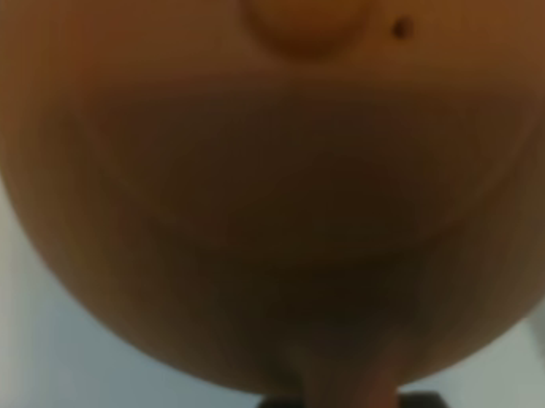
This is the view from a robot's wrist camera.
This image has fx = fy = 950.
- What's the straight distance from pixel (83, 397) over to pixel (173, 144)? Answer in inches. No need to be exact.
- Around 6 inches, point to point.
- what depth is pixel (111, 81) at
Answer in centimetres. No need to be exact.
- Close to 14 centimetres.
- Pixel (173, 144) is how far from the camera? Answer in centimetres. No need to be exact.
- The camera is 13 centimetres from pixel (173, 144).
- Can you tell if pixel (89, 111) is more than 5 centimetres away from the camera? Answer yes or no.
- yes
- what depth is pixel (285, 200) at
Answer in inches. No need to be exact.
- Maybe 5 inches.
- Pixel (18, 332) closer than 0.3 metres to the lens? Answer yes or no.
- yes
